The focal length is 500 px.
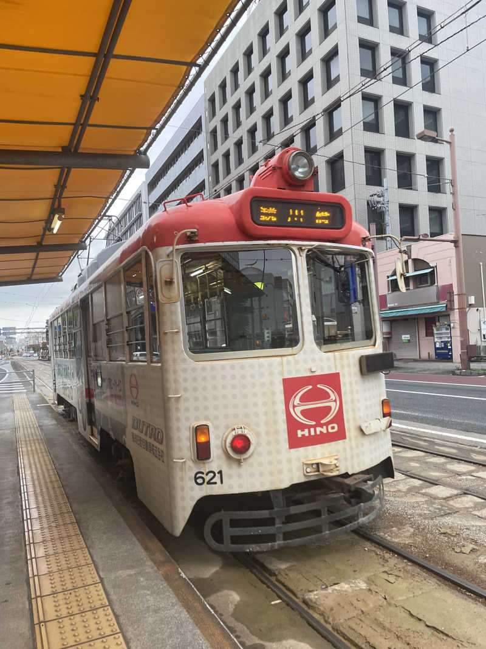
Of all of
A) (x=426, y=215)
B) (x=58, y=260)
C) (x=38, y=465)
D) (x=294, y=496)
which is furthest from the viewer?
(x=426, y=215)

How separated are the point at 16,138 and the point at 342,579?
229 inches

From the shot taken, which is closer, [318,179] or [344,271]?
[344,271]

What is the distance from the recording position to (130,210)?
2213 inches

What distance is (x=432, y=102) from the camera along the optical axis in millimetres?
30469

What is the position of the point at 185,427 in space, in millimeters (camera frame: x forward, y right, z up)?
(3795, -434, -780)

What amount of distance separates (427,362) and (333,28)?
63.1ft

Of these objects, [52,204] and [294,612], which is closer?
[294,612]

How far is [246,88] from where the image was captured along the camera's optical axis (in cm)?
3641

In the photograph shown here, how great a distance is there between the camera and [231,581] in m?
3.89

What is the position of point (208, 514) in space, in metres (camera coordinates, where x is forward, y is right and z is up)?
(5.15, -0.35, -1.95)

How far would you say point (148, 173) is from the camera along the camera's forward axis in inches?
2215

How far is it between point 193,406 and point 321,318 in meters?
1.28

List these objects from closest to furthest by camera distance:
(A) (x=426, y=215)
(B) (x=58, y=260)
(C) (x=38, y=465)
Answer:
(C) (x=38, y=465) → (B) (x=58, y=260) → (A) (x=426, y=215)

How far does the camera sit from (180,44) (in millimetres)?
4715

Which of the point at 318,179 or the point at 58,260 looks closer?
the point at 58,260

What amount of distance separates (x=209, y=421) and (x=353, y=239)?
2.08 metres

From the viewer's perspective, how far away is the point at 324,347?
13.6 feet

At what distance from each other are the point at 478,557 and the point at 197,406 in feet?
8.36

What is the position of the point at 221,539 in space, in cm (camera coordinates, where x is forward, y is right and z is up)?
(457, -20, -195)

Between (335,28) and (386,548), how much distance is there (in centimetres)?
3023

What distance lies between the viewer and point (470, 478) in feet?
19.9

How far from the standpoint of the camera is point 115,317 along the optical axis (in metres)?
5.46
